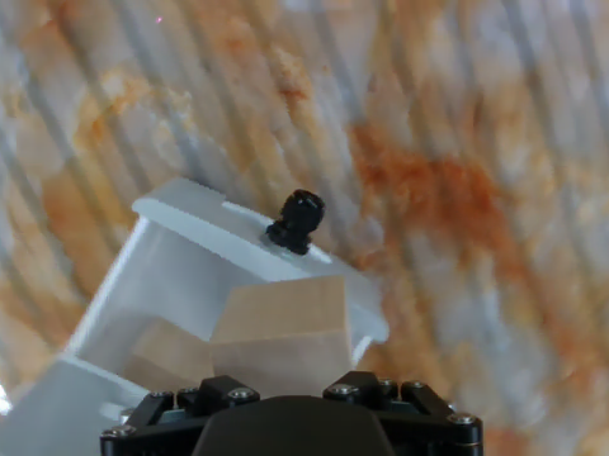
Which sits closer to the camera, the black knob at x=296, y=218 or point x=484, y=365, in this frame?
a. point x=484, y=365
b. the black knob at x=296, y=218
b.
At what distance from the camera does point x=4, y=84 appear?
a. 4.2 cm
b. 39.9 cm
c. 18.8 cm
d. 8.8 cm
b.
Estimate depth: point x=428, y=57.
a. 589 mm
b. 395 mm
b.
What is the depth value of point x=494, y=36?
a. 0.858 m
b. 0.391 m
b.
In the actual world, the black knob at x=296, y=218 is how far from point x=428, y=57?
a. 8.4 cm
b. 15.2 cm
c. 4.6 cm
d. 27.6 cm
b.
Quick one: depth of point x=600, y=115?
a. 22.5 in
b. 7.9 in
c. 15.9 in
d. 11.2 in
c.
